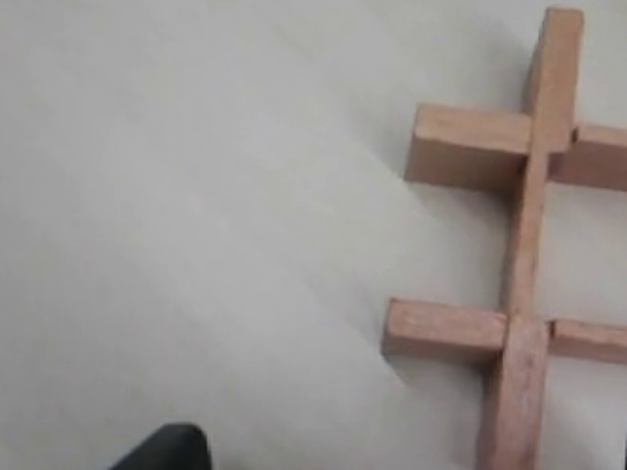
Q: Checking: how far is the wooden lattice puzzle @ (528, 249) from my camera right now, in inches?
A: The wooden lattice puzzle @ (528, 249) sits about 5.5 inches away.
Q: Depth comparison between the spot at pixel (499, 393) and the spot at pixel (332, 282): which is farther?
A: The spot at pixel (332, 282) is further away.
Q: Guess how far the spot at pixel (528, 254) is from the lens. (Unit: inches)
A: 5.5 inches or so.
